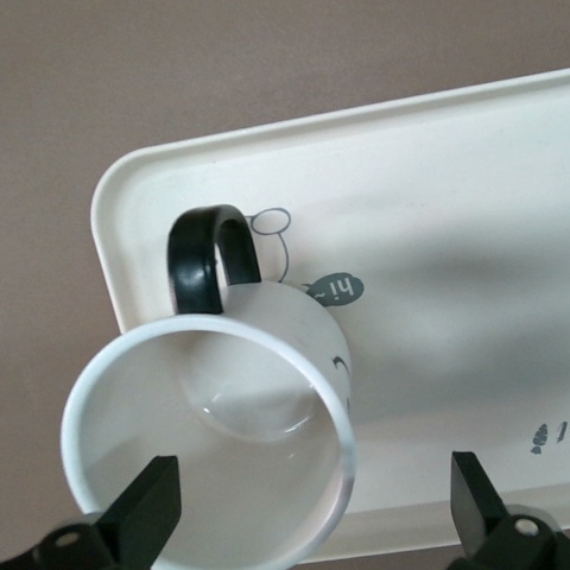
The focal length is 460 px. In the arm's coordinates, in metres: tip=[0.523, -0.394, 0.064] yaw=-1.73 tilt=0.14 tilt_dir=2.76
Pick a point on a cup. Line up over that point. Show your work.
Cup: pixel (233, 385)
Spot straight below the gripper: (321, 443)
Gap right in the picture ≈ -0.049 m
Gap up in the picture ≈ -0.001 m
Picture right, in the arm's axes = (cos(yaw), sin(yaw)) = (cos(-1.73), sin(-1.73)) = (-0.159, -0.987)
Picture up, in the arm's axes = (-sin(yaw), cos(yaw)) = (0.987, -0.159)
Move = gap right * picture right + gap up * picture up = -0.049 * (-0.159, -0.987) + (-0.001) * (0.987, -0.159) = (0.007, 0.049) m
New position = tip + move = (0.523, -0.394) + (0.007, 0.049) = (0.530, -0.345) m
Distance to move = sqrt(0.007^2 + 0.049^2) = 0.049 m
Already lined up (within 0.02 m)? 0.049 >= 0.02, so no
